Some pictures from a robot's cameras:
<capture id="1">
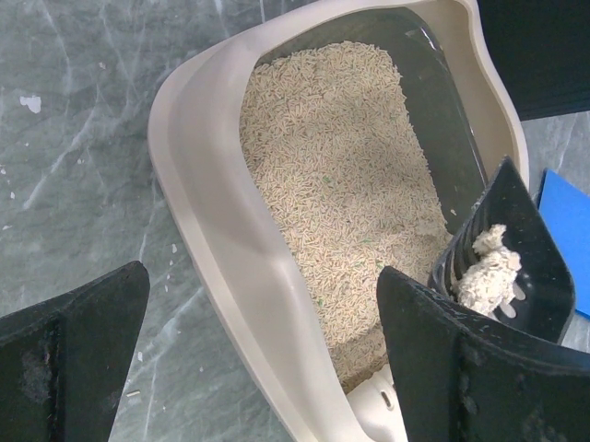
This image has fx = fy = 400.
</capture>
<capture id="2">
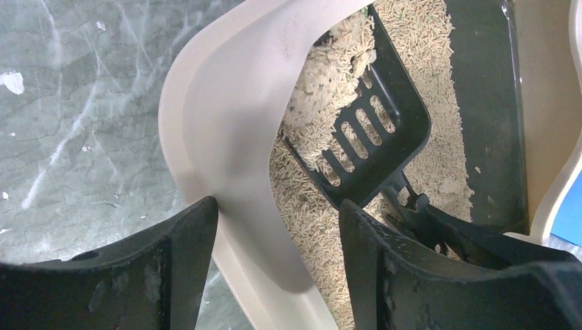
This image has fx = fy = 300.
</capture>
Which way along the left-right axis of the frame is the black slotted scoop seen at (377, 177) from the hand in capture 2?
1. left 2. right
2
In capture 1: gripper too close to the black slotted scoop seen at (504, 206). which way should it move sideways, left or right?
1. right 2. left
2
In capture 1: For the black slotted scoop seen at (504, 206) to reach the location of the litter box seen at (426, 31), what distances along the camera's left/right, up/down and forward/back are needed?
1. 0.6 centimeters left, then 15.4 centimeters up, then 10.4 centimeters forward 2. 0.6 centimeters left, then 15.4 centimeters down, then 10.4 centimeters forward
1
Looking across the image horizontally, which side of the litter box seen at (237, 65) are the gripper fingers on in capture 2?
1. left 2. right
2
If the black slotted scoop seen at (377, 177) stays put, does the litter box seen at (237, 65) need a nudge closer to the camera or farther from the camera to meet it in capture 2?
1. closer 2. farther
2
